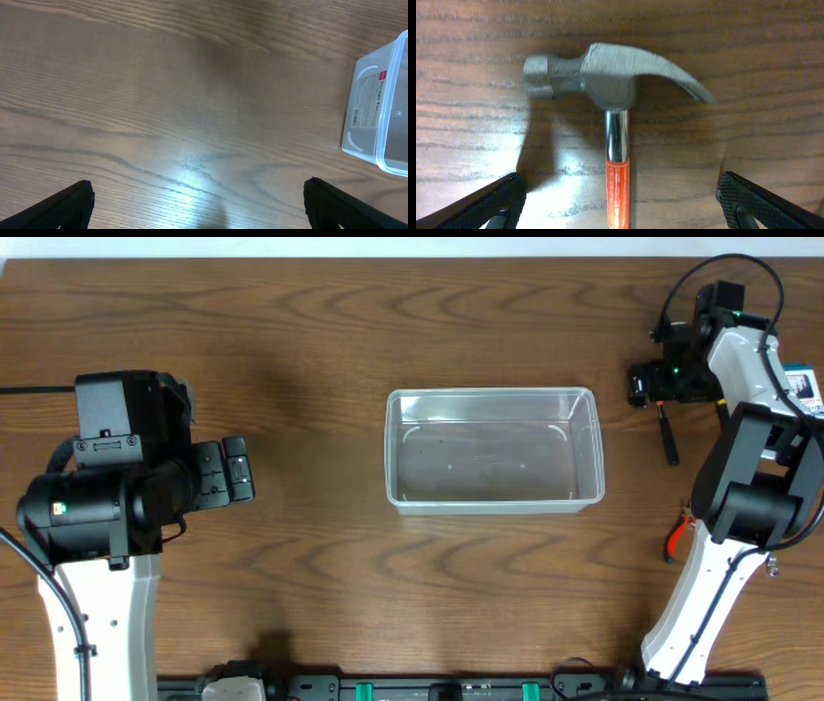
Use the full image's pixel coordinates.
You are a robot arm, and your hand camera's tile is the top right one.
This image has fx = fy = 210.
**Question:** how should the end effector move to reach the hammer seen at (614, 75), relative to itself
Options: left: 0.0 in; down: 2.1 in; back: 0.1 in | left: 0.0 in; up: 2.1 in; back: 0.1 in
**Answer:** left: 0.0 in; up: 2.1 in; back: 0.1 in

